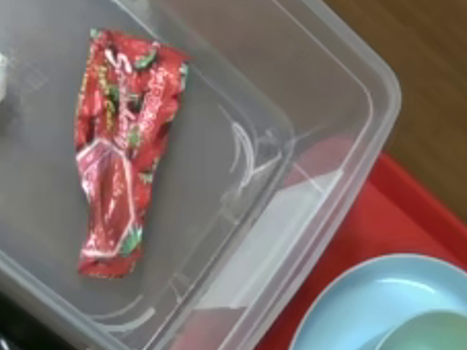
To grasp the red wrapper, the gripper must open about 4.4cm.
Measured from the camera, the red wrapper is 36.1cm away.
